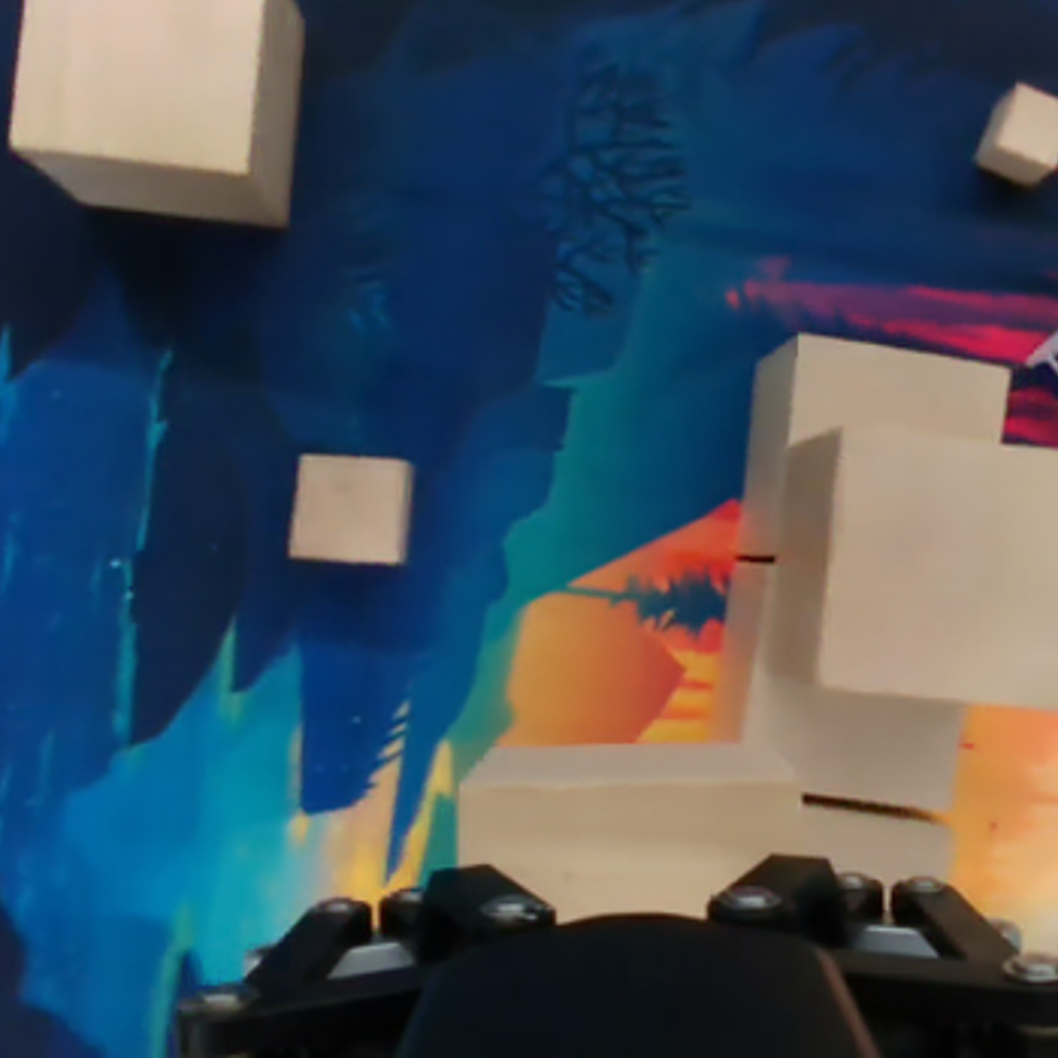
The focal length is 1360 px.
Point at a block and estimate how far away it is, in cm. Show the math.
Position in the image: (161, 49)
Endpoints: (15, 74), (298, 100)
Size in pixels = √((298 - 15)² + (100 - 74)²) = 284 px
Actual size ≈ 7.5 cm
Distance = focal length × actual size / size in pixels = 1360 × 7.5 / 284 = 35.9 cm
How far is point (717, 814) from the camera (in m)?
0.227
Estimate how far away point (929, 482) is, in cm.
30.4
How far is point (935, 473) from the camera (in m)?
0.304
